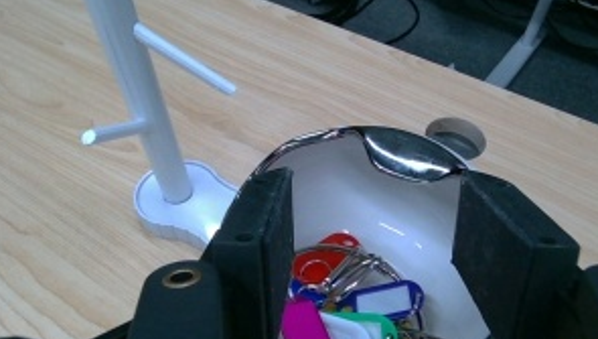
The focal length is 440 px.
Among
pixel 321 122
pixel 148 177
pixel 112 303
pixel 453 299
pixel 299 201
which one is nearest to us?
pixel 453 299

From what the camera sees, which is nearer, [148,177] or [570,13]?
[148,177]

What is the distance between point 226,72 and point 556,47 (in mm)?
1454

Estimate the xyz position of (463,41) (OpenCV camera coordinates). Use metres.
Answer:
(0.573, -0.445, 1.505)

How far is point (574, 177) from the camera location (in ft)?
1.047

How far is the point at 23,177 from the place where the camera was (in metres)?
0.343

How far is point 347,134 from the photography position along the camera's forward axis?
0.663 feet

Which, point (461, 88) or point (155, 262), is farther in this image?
point (461, 88)

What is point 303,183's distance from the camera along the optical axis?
23.5 centimetres

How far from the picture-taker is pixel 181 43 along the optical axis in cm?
45.0

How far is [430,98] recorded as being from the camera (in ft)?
1.259

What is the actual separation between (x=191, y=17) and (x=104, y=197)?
0.237 m

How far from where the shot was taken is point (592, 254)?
27.6 cm

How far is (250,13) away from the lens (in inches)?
18.96

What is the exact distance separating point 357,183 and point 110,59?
138mm

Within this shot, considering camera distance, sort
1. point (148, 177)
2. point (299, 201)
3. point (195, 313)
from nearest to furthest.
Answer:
point (195, 313) < point (299, 201) < point (148, 177)

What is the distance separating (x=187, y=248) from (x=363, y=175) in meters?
0.132

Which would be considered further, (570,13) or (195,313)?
(570,13)

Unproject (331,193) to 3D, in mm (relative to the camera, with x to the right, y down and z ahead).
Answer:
(19, 14, 245)

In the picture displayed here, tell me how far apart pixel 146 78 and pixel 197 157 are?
4.81 inches

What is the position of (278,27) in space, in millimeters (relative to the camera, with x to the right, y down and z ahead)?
(-19, -145, 462)

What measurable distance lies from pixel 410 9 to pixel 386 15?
0.339 feet

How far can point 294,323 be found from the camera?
0.687ft
